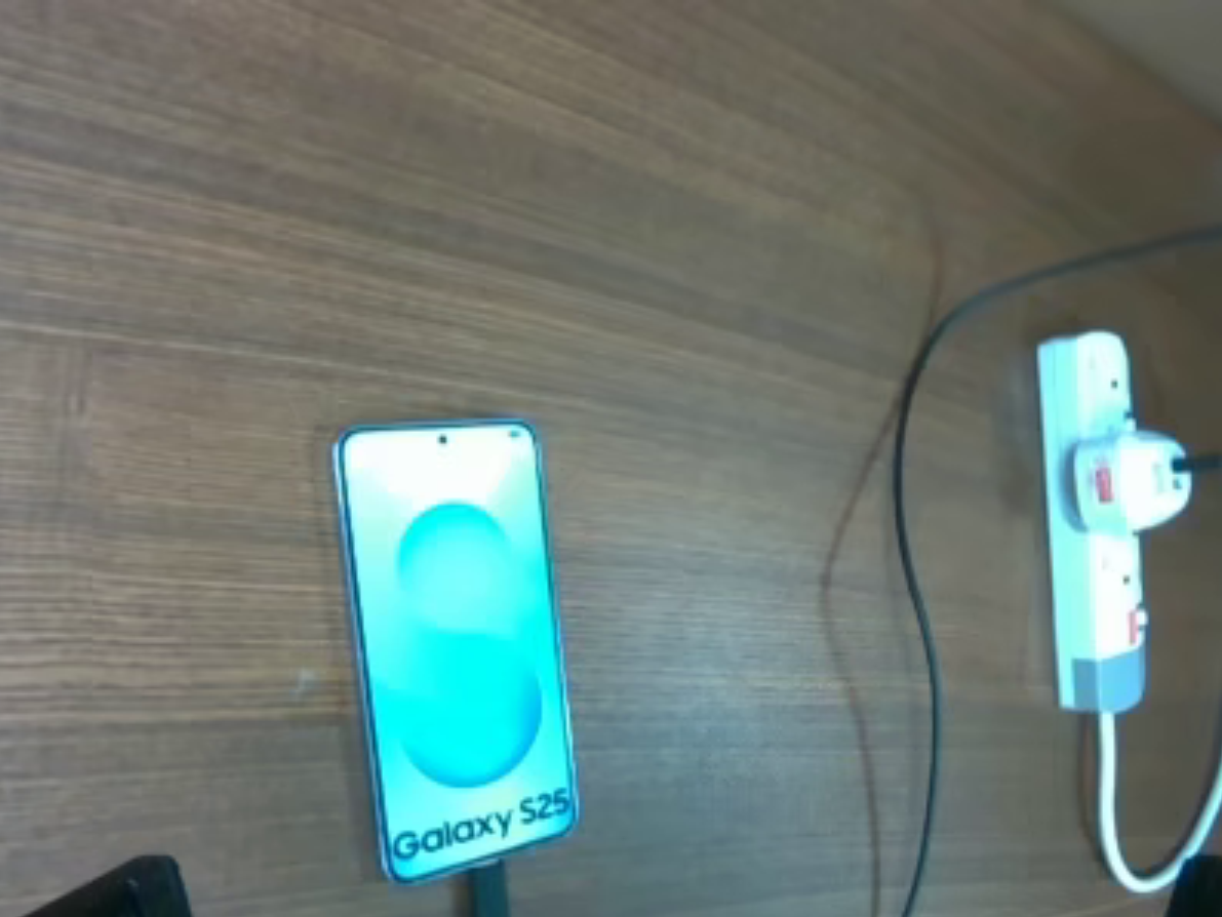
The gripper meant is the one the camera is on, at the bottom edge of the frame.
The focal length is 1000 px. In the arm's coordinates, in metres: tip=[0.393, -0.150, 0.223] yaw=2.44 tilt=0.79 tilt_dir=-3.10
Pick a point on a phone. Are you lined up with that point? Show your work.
Phone: at (441, 481)
Going straight down, the gripper lands at: (185, 698)
Gap right in the image ≈ 0.073 m
Gap up in the image ≈ 0.068 m
Image right, in the arm's axes = (cos(yaw), sin(yaw)) = (cos(2.44), sin(2.44)) = (-0.764, 0.645)
Image up, in the arm's axes = (-sin(yaw), cos(yaw)) = (-0.645, -0.764)
Move = gap right × image right + gap up × image up = 0.073 × (-0.764, 0.645) + 0.068 × (-0.645, -0.764) = (-0.100, -0.005) m
Target = tip + move = (0.393, -0.150) + (-0.100, -0.005) = (0.293, -0.155) m
Length of the move = √((-0.100)² + (-0.005)²) = 0.100 m
Lined up (within 0.02 m)? 0.100 ≥ 0.02, so no
